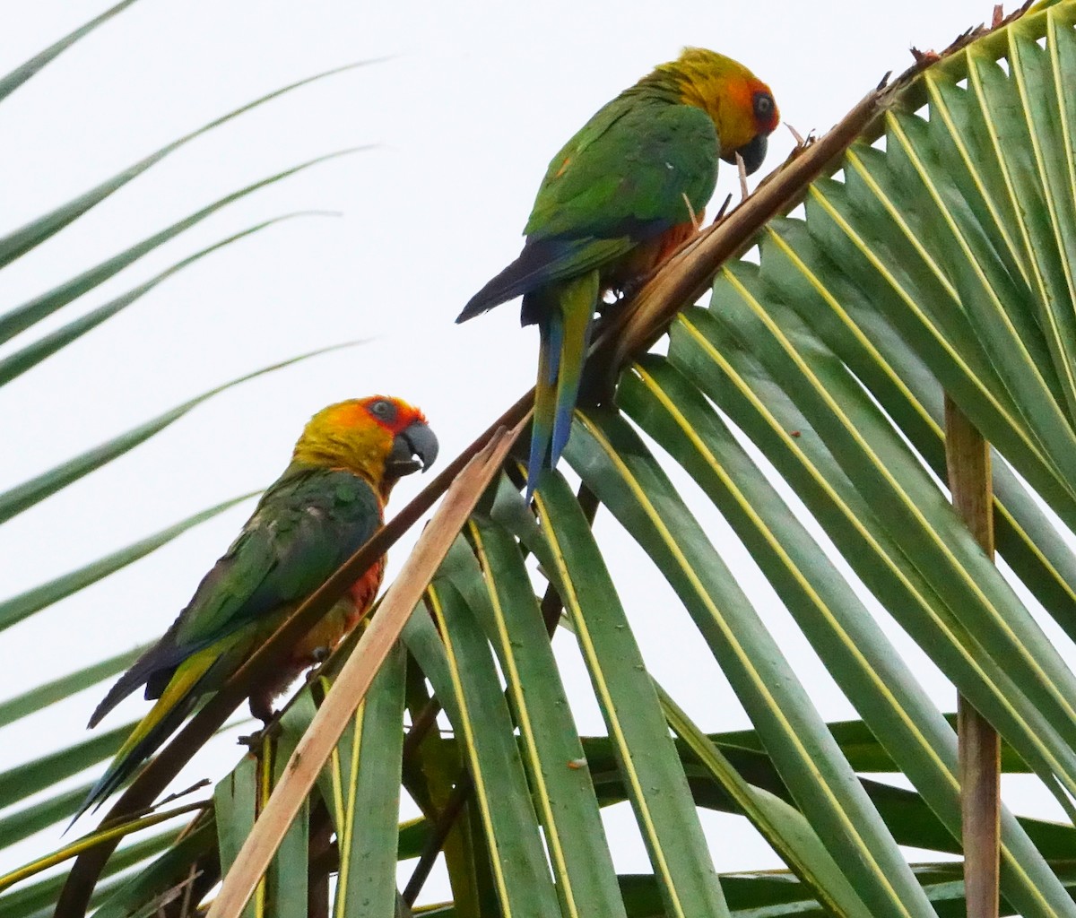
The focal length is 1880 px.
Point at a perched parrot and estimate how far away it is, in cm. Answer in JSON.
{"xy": [620, 212], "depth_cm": 100.6}
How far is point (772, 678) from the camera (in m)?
0.653
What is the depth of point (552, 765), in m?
0.659
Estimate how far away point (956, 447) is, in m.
0.678
